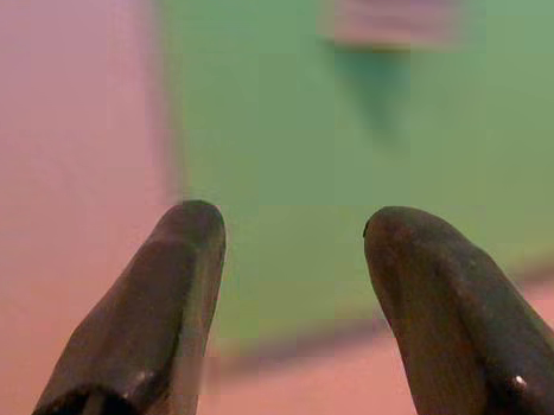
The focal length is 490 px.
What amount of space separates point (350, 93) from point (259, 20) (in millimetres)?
62

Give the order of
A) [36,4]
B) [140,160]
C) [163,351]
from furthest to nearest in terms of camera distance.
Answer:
[140,160]
[36,4]
[163,351]

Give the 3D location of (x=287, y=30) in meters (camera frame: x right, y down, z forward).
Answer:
(0.005, -0.078, 0.208)

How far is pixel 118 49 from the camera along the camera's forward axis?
190 mm

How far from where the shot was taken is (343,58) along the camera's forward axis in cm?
22.5

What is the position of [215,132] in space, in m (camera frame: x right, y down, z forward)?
(-0.029, -0.036, 0.228)

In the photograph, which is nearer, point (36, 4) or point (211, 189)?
point (36, 4)

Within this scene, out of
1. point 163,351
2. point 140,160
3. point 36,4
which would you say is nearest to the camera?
point 163,351

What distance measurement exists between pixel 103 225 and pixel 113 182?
26 millimetres

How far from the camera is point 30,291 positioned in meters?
0.25

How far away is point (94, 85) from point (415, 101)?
0.529 ft

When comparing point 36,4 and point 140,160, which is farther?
point 140,160

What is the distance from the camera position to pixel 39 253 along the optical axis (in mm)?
237

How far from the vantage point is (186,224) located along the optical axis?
84 millimetres

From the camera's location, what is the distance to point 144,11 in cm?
18.5

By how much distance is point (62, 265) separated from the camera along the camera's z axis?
0.804ft

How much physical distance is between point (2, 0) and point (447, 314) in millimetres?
180

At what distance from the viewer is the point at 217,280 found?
4.09 inches

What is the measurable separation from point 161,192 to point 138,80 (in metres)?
0.06

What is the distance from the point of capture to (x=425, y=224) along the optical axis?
0.09 m

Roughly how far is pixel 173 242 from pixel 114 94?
147 mm

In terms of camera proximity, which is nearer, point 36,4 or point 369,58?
point 36,4

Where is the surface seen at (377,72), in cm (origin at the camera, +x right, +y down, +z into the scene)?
(5.0, -6.6, 23.7)
